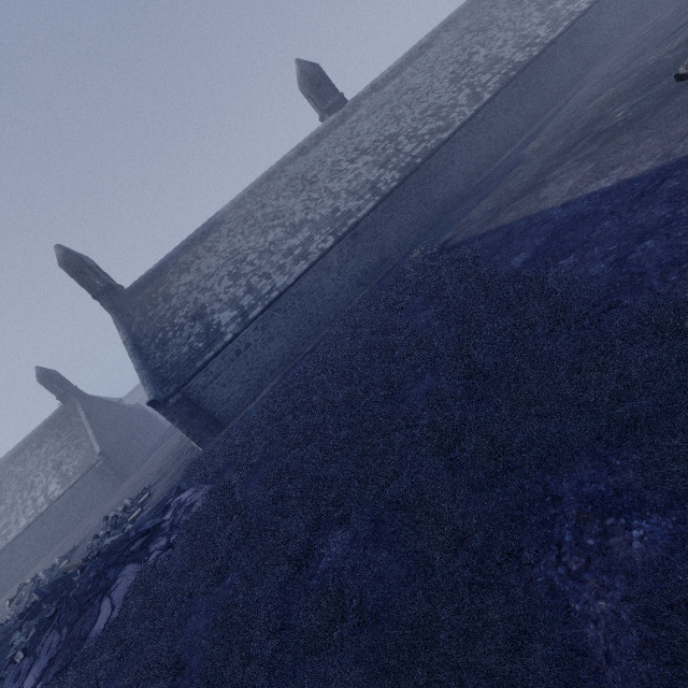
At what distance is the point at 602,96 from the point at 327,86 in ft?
54.9

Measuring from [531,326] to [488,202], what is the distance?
422 inches

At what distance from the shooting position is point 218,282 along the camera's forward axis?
18516 millimetres

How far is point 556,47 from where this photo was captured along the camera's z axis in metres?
20.2

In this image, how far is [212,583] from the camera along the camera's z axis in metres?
5.86

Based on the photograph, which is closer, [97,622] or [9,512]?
[97,622]

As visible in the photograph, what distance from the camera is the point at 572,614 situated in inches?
94.0

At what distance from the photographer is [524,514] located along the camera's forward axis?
3.00 metres

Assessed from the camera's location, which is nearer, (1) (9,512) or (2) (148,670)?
(2) (148,670)

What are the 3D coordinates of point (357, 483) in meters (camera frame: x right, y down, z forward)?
(0.18, 1.90, 4.68)

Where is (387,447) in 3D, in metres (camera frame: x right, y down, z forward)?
(0.62, 1.47, 4.88)

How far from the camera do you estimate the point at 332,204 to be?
18750mm

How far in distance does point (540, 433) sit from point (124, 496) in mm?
27483

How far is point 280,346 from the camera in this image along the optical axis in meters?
17.1

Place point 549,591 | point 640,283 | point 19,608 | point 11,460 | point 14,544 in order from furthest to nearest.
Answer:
point 11,460, point 14,544, point 19,608, point 640,283, point 549,591

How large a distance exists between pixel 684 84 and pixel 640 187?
17.2 feet

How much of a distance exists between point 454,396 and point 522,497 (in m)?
1.78

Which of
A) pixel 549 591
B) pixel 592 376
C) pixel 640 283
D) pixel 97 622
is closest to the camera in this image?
pixel 549 591

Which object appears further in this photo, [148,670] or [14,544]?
[14,544]

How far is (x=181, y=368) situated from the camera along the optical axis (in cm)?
1636

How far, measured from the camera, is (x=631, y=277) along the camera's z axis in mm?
4539

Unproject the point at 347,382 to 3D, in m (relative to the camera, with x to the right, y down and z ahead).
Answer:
(0.09, 0.92, 8.28)

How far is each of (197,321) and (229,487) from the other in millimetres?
11311
